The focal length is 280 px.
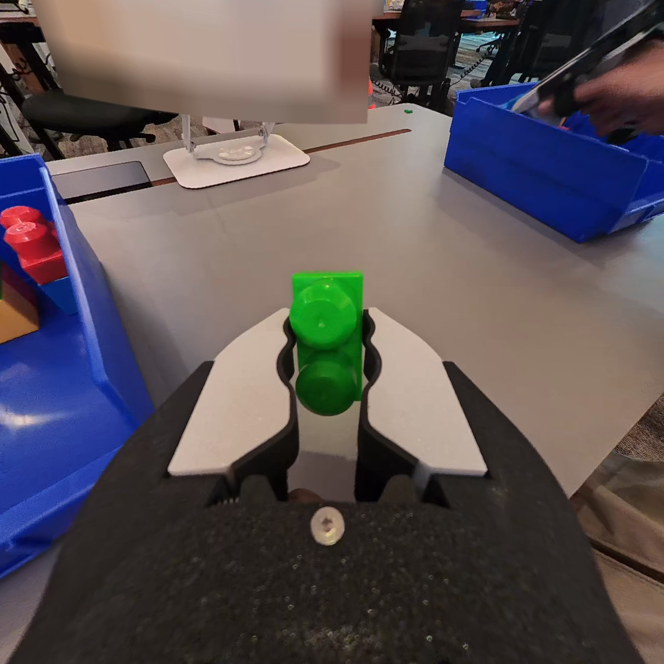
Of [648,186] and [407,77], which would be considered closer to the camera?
[648,186]

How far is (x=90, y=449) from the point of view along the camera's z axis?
19.1cm

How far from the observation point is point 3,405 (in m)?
0.209

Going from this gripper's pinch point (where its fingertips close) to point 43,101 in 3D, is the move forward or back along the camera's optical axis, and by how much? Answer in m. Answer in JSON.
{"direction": "forward", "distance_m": 1.100}

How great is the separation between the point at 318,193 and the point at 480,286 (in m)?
0.273

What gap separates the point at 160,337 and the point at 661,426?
4.950 ft

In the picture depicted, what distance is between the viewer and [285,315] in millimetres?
117

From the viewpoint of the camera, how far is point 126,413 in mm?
128

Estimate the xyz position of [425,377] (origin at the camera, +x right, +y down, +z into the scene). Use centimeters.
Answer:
(2.9, 1.4, 8.6)

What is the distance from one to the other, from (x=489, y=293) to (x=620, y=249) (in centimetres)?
21.4

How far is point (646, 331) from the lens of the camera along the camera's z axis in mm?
269

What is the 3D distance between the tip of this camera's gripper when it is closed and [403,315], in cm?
15.1

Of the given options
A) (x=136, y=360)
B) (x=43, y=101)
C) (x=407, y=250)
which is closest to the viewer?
(x=136, y=360)

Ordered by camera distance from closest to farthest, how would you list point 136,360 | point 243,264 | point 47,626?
point 47,626, point 136,360, point 243,264

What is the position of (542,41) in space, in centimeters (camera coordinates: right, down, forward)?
(191.4, -264.8, 253.7)

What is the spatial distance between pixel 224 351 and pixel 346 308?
47 millimetres

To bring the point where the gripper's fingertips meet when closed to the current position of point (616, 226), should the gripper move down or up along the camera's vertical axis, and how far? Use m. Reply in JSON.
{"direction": "up", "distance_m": 0.114}

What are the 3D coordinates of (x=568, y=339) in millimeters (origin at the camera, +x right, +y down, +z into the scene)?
(222, 7, 261)

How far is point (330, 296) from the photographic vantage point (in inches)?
4.15

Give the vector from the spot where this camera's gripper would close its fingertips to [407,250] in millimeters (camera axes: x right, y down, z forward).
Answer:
(94, -91, 199)

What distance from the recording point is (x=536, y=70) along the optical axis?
2.718m

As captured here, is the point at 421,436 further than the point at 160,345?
No

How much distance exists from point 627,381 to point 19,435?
0.472 meters

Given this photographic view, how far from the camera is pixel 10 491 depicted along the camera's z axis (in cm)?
17.5

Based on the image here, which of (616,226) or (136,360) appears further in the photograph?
(616,226)

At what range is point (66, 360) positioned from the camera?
234 mm

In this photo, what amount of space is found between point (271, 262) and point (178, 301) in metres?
0.107
